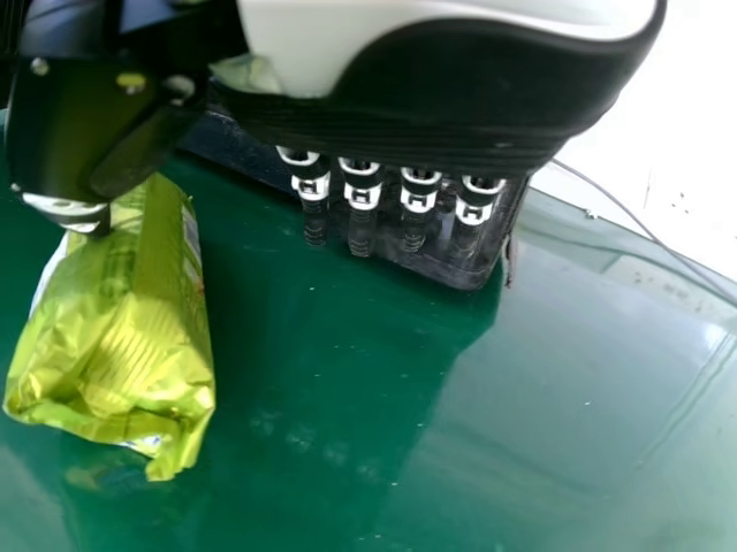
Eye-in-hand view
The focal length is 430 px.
Does the camera see the surface at (673, 309) at a greater distance than the surface at (627, 461)? (Y/N)
Y

distance camera the surface at (31, 435)
(in centimeters)
9.1 cm

Looking at this photo, what's the depth of the surface at (517, 391), in centimeters?
17.6 cm

Which one is farther, camera-wise: the surface at (379, 454) or the surface at (250, 144)?
the surface at (250, 144)

Looking at this photo, what's the depth of the surface at (271, 313), in centimeters?
17.1 cm

What is the true 3D distance from the surface at (627, 461) to the surface at (31, 435), in centimeters?
21.4 cm

